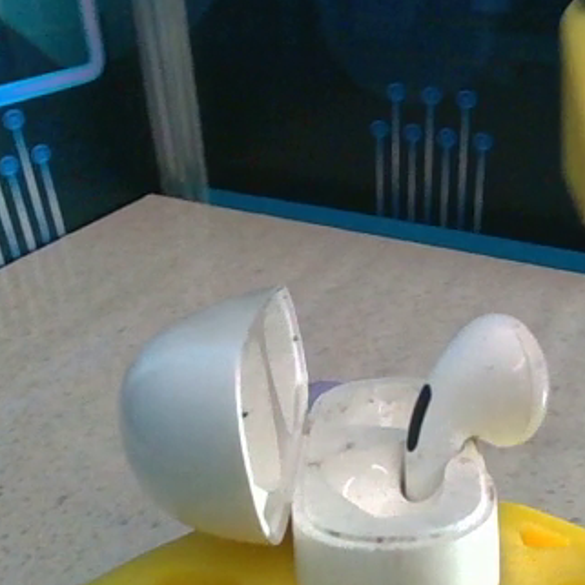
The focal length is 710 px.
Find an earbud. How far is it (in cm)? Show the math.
Location: (487, 392)
Edges: (409, 432), (542, 356)
Apparent size = sqrt((542 - 409)^2 + (432 - 356)^2) = 153 px
Physical size: about 1.7 cm
Depth = focal length * physical size / apparent size = 710 * 1.7 / 153 = 7.9 cm
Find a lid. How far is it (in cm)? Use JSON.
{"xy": [215, 392], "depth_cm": 6.5}
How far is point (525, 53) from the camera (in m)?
0.637
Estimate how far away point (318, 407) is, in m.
0.087
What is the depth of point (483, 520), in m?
0.065
